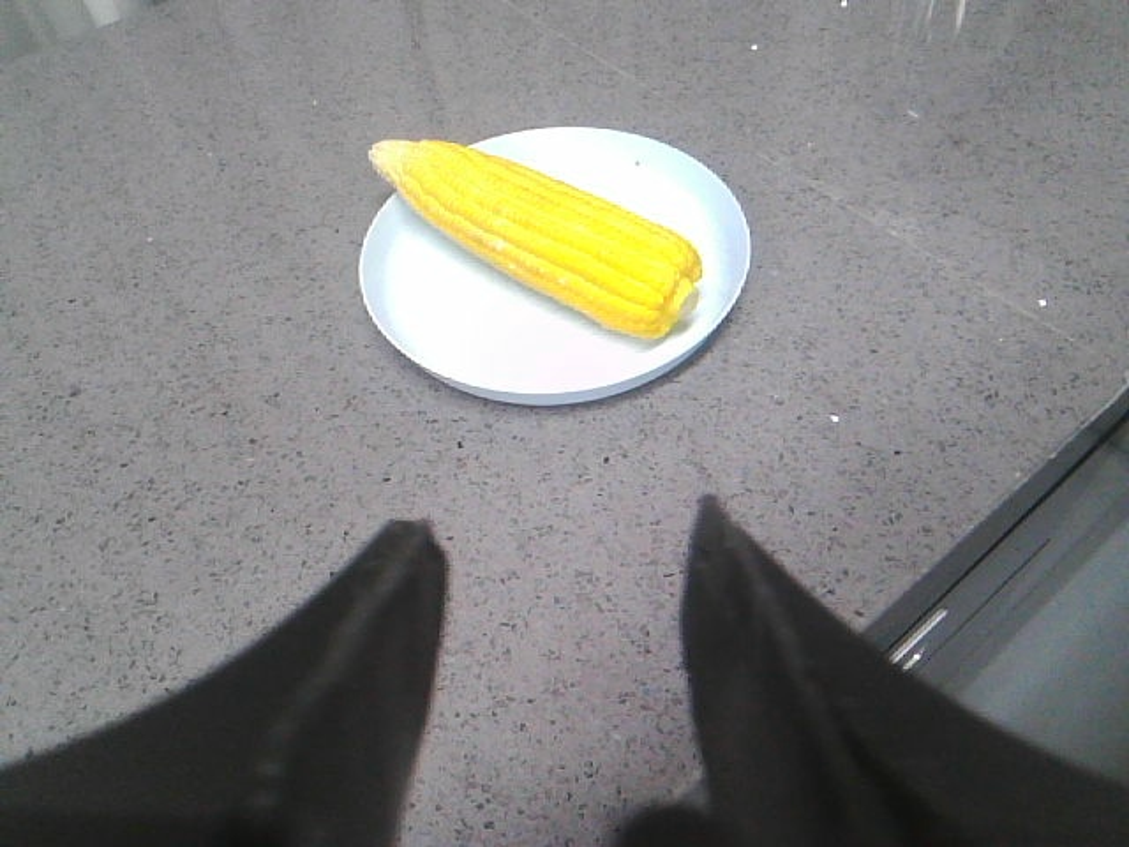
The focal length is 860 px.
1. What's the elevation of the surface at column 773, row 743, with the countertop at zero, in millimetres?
199
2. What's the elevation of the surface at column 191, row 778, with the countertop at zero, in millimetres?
225
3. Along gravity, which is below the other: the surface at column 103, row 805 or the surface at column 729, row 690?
surface at column 729, row 690
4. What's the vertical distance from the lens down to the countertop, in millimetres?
291
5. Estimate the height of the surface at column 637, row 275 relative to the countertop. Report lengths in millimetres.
37
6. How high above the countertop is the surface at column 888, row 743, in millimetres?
215
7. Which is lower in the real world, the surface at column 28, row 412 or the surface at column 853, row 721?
surface at column 28, row 412
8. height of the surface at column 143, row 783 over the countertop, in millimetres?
226
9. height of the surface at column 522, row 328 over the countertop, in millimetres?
0
